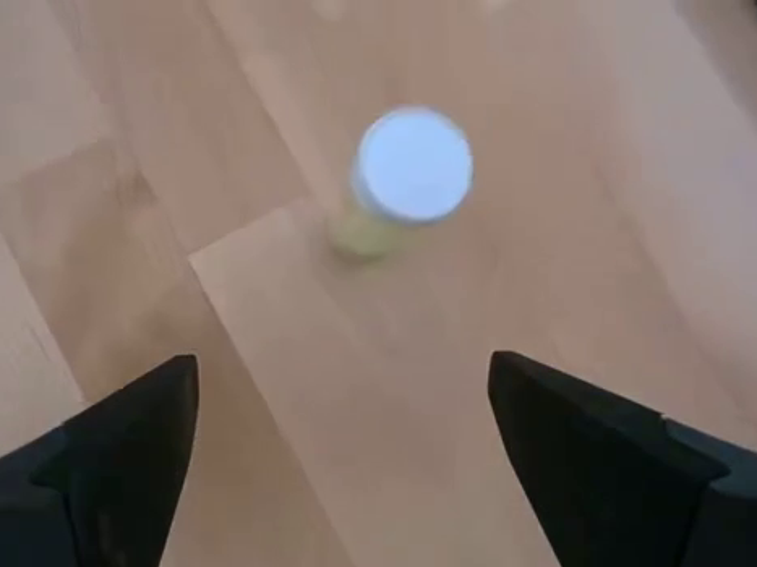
For a two-finger grasp, how wide is the white cap at [414, 162]?
(A) 3cm
(B) 1cm
(A) 3cm

Looking at this photo, what's the depth of the white cap at [414, 162]?
(A) 12cm
(B) 7cm
(A) 12cm

